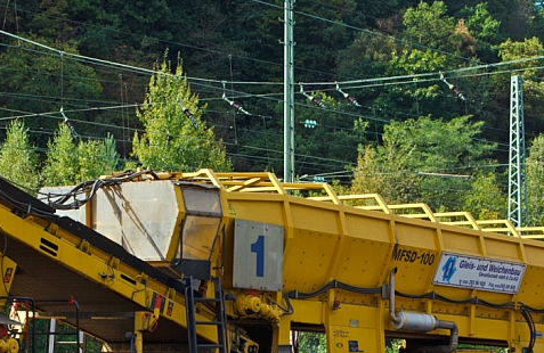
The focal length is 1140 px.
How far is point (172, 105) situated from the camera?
50893 mm

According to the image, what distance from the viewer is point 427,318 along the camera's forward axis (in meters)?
19.6

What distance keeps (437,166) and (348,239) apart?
5071 cm

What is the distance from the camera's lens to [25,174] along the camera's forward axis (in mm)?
48018

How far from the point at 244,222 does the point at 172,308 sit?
5.37 feet

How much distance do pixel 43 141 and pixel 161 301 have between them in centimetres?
4916

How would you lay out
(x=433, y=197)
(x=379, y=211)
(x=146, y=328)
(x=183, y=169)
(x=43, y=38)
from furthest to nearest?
(x=43, y=38) > (x=433, y=197) > (x=183, y=169) > (x=379, y=211) > (x=146, y=328)

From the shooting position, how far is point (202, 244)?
16.2m

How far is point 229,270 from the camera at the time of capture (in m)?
16.7

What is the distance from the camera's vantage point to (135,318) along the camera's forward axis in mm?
15759

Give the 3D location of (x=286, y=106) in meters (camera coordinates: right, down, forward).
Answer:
(0.38, -1.77, 28.80)

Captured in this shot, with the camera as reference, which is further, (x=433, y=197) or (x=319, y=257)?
(x=433, y=197)

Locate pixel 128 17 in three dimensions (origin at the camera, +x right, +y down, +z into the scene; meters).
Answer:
(-9.74, -10.78, 77.66)

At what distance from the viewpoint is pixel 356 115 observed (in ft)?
250

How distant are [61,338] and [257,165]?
45843mm

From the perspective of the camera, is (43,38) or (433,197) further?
(43,38)

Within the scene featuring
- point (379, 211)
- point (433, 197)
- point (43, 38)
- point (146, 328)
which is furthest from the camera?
point (43, 38)

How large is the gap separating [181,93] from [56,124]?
48.1 feet

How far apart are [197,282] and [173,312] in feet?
1.75

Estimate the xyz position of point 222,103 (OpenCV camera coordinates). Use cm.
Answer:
(-314, -471, 7320)

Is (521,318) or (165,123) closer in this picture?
(521,318)

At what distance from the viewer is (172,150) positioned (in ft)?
158

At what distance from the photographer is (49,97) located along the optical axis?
6477 cm
